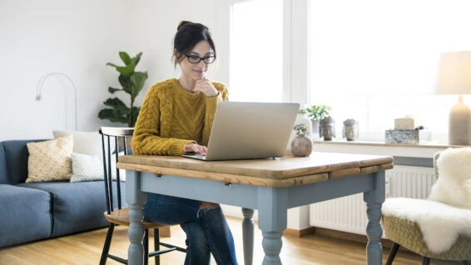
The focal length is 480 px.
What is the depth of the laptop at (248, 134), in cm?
153.7
